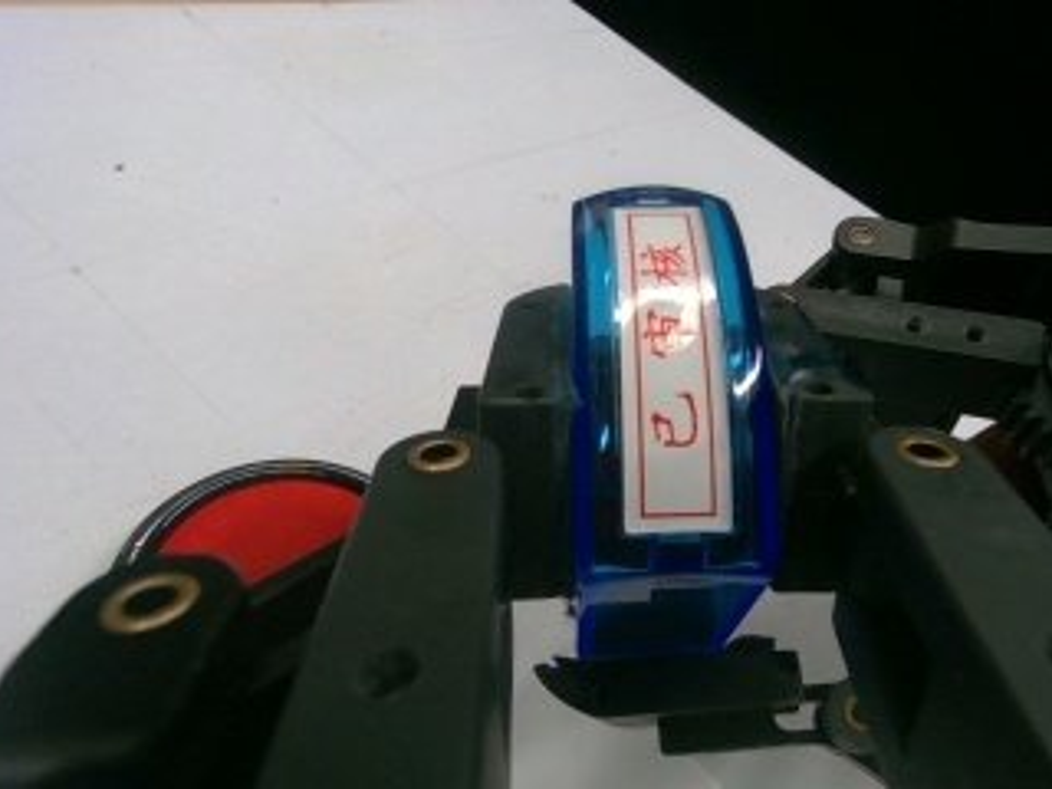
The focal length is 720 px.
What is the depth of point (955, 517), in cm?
6.7
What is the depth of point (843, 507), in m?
0.085
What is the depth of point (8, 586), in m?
0.148
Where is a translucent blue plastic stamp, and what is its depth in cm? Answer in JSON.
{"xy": [672, 419], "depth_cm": 9.0}
